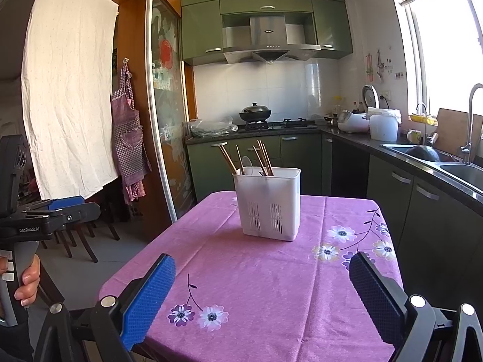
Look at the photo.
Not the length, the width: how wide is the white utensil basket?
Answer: Approximately 0.141 m.
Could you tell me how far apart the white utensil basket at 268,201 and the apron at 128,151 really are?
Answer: Approximately 1.274 m.
